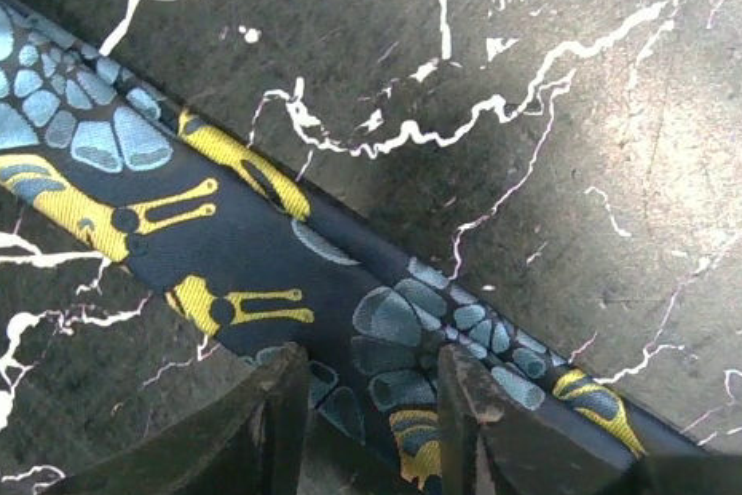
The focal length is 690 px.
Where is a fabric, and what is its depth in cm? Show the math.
Pixel: (260, 256)
Edges: (154, 289), (249, 149)
Apparent span = √((249 - 154)² + (289 - 149)²) = 169 px
Real span ≈ 3.7 cm
Depth = focal length × real span / apparent span = 690 × 3.7 / 169 = 15.1 cm
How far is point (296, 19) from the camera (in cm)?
14.5
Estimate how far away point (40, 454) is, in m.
0.178
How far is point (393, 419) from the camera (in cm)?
14.9
